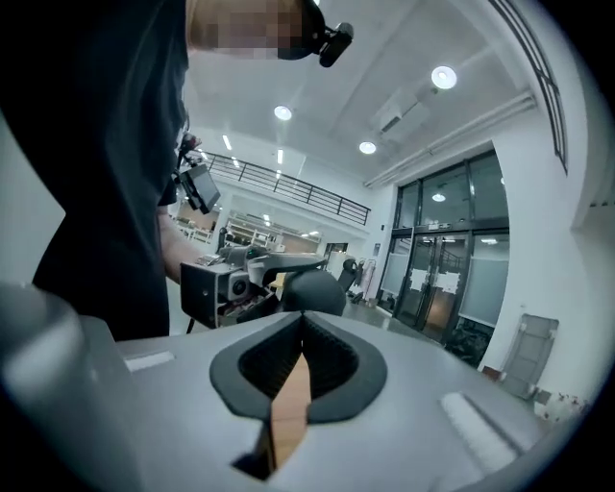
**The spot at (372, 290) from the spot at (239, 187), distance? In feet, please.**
16.6

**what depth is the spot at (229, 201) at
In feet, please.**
13.2

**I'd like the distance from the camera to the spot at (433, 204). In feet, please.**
9.8

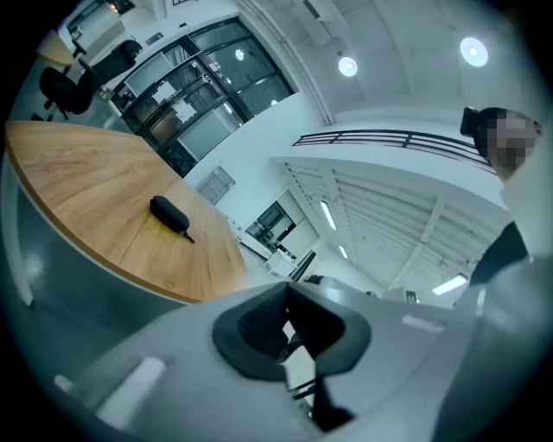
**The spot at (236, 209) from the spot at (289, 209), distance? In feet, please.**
6.3

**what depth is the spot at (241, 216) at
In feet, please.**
11.7

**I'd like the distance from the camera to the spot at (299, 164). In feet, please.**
8.5

